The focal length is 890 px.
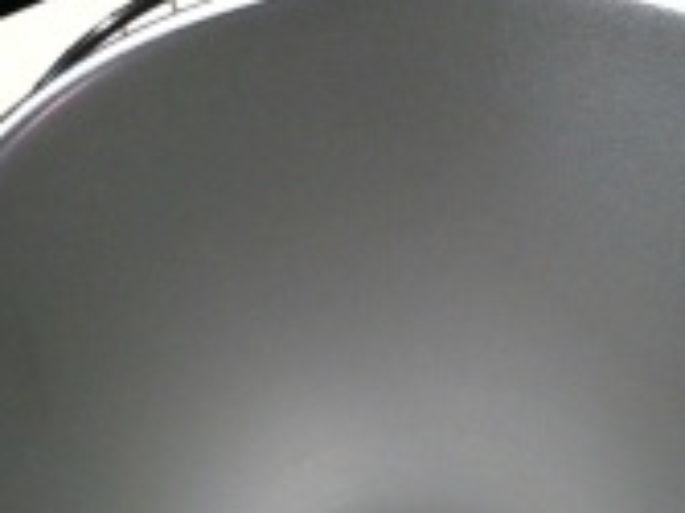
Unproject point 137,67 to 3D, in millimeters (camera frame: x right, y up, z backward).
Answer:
(-18, 16, -75)

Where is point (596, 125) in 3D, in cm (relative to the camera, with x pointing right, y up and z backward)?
(2.4, 1.3, -8.6)

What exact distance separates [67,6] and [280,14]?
45.5 cm

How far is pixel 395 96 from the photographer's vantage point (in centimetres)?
8.8

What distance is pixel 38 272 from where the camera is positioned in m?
0.073

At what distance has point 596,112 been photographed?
0.278ft

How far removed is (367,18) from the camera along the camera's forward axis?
8.2 cm

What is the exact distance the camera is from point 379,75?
0.282ft

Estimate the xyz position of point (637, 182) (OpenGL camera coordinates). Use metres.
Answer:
(0.029, 0.007, -0.086)

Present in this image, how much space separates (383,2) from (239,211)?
2.5 centimetres

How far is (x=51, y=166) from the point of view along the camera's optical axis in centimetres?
7.2

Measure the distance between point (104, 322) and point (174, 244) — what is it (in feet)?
0.033

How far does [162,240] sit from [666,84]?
0.159 ft

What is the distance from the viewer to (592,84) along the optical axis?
0.273ft

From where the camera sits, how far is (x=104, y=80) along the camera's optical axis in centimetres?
7.4

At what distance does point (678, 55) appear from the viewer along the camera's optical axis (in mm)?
77
